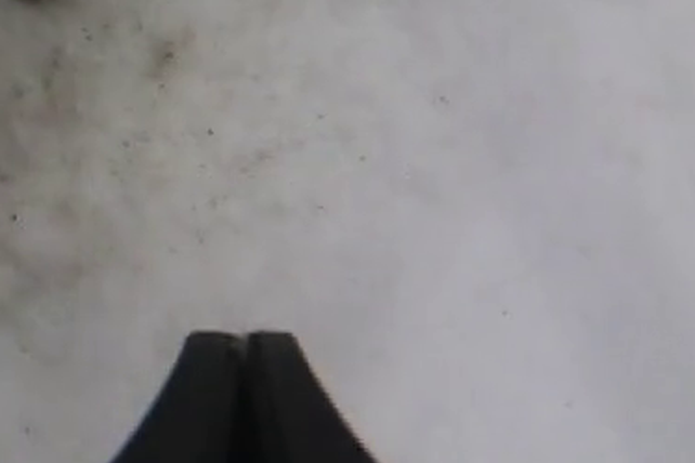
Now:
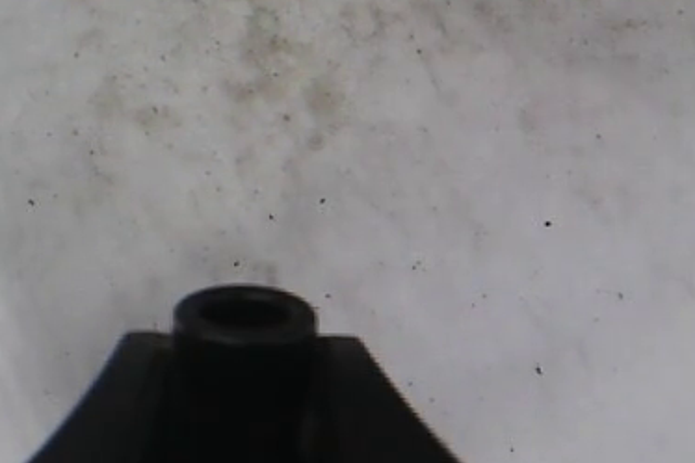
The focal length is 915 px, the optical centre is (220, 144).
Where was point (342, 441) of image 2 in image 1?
on the gripper
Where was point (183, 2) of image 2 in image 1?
out of view
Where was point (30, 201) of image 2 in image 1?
out of view
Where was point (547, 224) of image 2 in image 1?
hidden
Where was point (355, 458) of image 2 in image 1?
on the gripper
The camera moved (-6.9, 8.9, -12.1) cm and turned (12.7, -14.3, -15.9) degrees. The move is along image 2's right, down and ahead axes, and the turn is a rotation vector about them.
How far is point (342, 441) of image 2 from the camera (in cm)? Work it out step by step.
Same point in image 1: it moves with the camera, so can't triangulate
Depth ≈ 9.1 cm
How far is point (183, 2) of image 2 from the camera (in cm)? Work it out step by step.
Same point in image 1: out of view, so can't triangulate
Depth ≈ 29.7 cm
